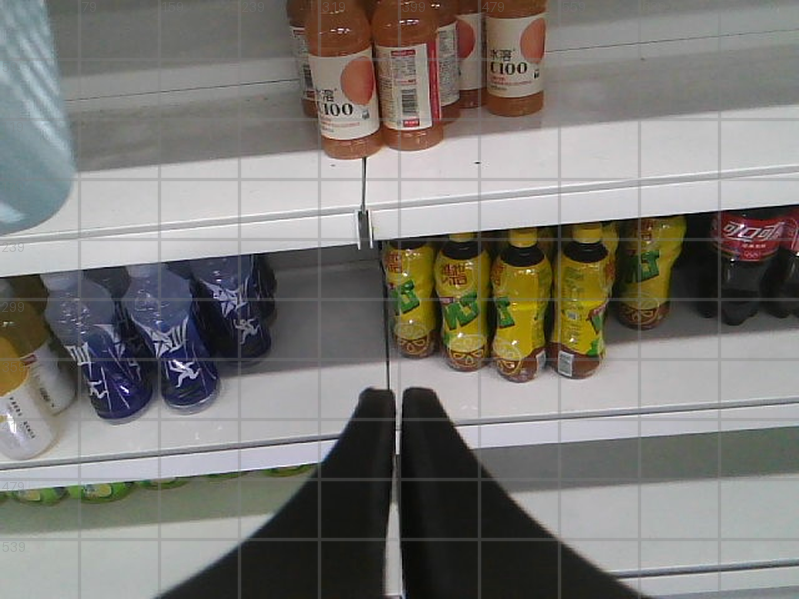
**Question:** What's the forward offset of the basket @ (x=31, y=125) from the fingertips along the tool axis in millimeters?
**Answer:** 100 millimeters.

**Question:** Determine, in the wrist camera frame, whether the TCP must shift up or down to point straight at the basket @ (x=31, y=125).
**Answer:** Up.

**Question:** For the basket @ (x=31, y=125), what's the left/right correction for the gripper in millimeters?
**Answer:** Left: 114 millimeters.

